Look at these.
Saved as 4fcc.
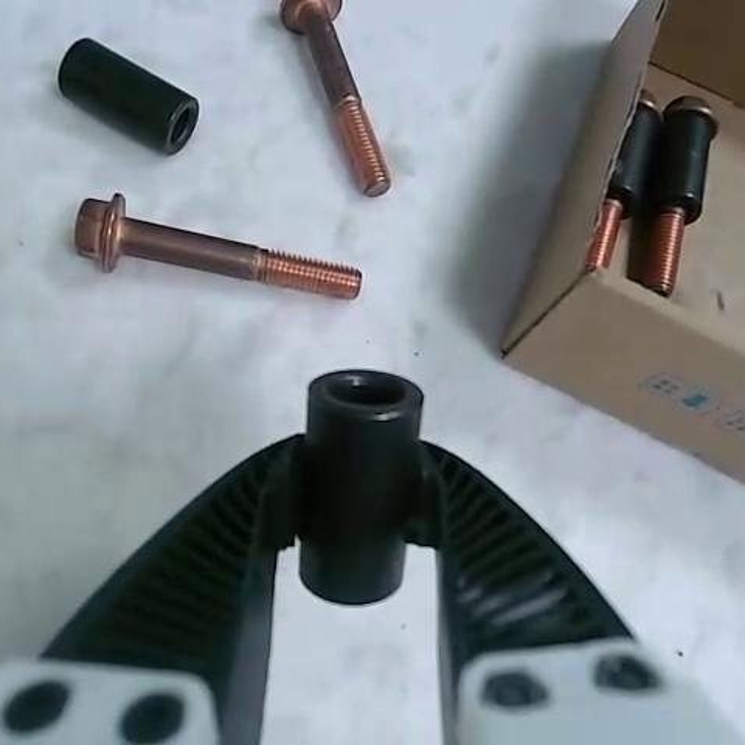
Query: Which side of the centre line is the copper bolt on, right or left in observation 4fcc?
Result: left
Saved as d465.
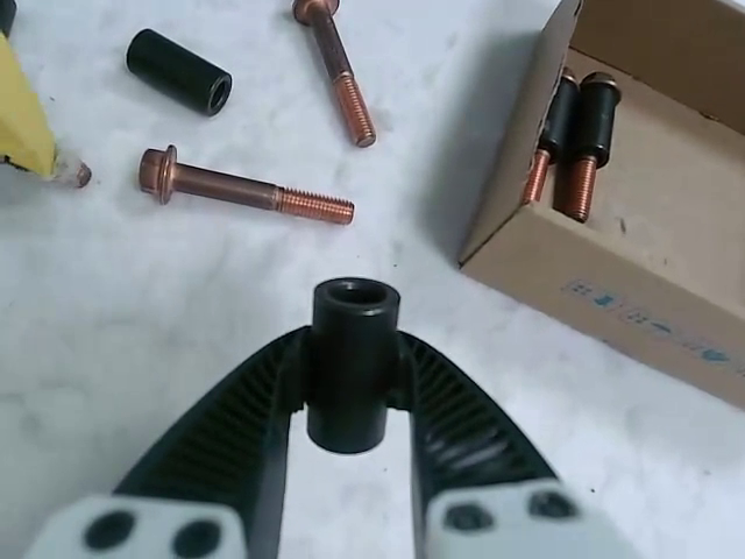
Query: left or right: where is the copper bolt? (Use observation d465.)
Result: left
